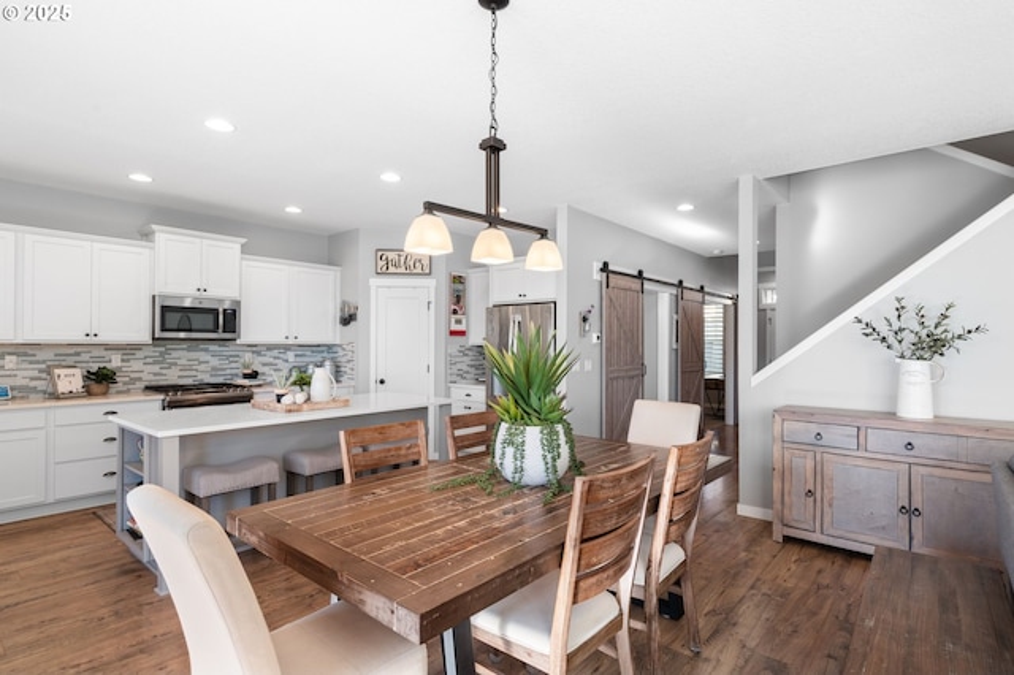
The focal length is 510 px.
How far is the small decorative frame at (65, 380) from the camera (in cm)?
418.4
